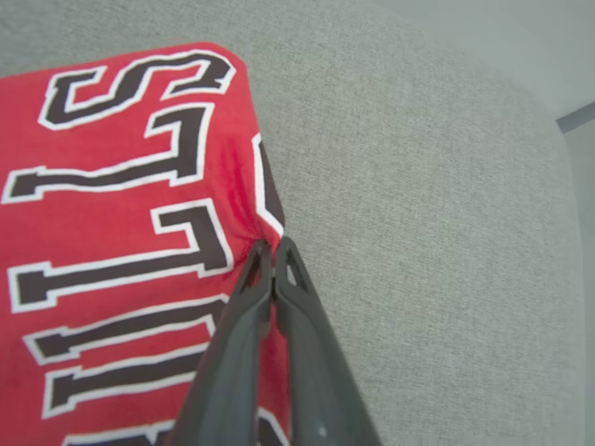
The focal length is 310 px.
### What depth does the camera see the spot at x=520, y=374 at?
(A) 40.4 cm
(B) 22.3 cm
(B) 22.3 cm

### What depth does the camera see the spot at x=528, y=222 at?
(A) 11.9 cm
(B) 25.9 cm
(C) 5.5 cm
(B) 25.9 cm

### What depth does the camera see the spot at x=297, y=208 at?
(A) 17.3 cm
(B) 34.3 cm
(A) 17.3 cm

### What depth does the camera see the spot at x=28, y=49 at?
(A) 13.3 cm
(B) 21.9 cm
(A) 13.3 cm

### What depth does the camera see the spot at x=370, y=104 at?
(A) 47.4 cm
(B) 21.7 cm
(B) 21.7 cm

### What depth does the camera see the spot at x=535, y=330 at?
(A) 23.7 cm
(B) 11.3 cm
(A) 23.7 cm

